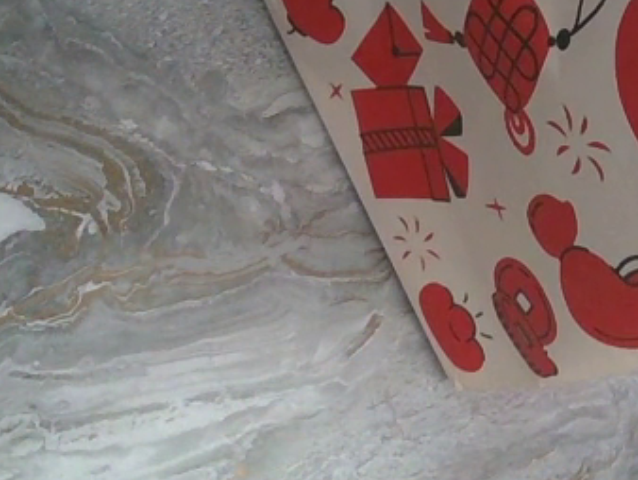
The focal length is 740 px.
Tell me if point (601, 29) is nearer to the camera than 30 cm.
yep

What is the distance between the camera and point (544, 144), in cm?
22.7 cm

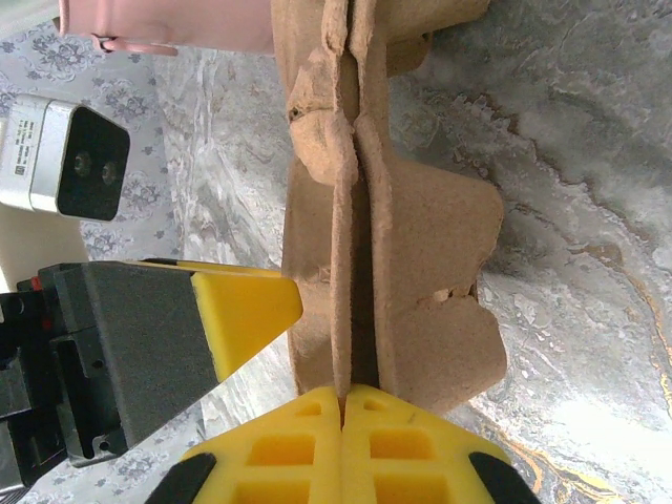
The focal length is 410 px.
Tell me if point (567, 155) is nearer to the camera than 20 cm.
yep

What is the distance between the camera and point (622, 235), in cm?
11.8 cm

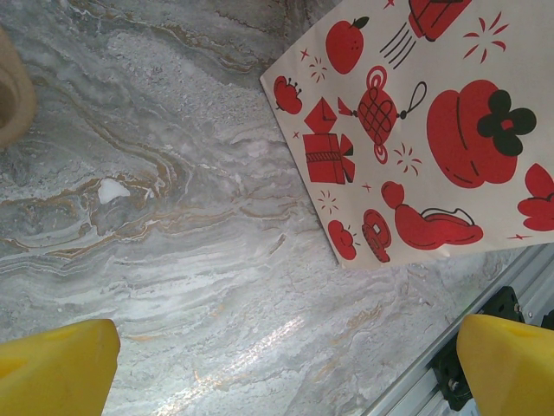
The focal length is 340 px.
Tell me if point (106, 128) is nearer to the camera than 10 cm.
nope

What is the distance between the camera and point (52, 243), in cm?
23.3 cm

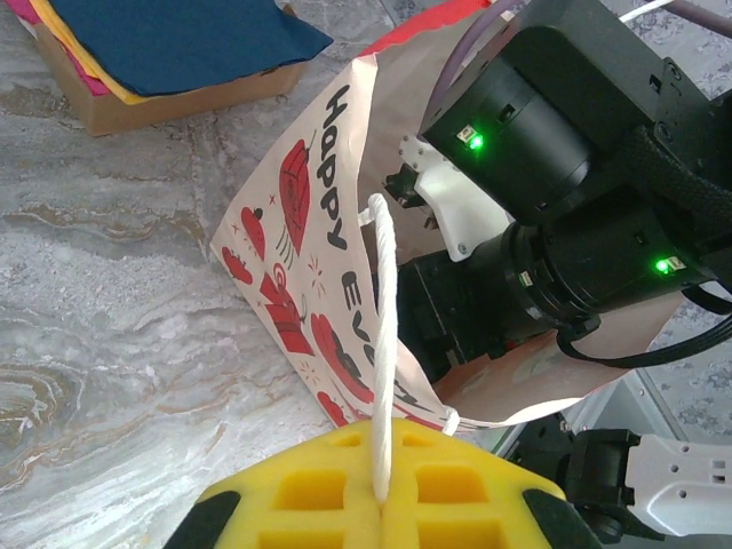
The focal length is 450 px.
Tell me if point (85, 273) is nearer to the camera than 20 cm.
nope

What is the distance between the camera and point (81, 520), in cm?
28.9 cm

